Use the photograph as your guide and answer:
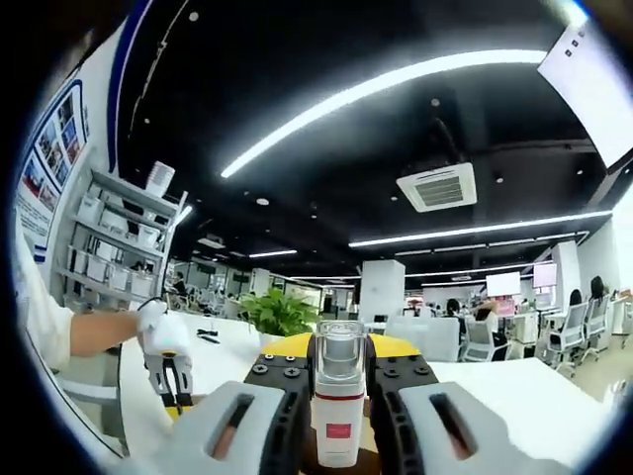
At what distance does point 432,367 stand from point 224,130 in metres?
2.833

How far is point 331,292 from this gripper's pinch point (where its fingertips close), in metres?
4.913

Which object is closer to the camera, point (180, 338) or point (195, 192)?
point (180, 338)

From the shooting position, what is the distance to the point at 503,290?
221.8 centimetres

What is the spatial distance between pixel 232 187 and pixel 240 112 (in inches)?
60.51

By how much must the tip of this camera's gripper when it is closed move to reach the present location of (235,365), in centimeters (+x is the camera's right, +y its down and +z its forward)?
(-37.2, 40.5, 47.9)

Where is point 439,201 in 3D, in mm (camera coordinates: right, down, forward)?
(1414, -528, 2500)

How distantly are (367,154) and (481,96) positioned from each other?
1446mm

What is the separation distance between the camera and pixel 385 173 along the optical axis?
2.443 meters

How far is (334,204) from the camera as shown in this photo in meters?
3.217

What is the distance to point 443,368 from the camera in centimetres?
73.2

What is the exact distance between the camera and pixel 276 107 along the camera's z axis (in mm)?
1680

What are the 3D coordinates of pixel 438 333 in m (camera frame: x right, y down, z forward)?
(0.580, 0.515, 0.967)

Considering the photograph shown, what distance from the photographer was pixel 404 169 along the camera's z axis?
2.311 meters

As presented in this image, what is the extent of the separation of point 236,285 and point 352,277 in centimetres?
293.0

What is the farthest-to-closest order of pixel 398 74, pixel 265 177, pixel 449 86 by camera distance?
pixel 265 177 > pixel 449 86 > pixel 398 74

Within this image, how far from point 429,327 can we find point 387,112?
1.820m

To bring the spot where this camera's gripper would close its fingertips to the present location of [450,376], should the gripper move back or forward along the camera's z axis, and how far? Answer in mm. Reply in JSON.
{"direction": "forward", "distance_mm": 483}

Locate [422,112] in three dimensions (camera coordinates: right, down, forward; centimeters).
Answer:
(83.8, -121.0, 156.0)

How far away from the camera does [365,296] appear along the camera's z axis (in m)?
4.994

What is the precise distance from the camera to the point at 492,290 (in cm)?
237.9

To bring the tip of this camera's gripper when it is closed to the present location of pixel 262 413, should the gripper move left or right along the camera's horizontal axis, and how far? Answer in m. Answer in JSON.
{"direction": "left", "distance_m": 0.033}

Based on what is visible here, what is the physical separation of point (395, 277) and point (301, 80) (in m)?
4.785

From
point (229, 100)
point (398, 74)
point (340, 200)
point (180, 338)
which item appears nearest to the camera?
point (180, 338)

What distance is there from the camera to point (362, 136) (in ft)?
6.492

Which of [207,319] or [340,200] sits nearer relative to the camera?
[207,319]

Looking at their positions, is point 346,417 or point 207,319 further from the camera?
point 207,319
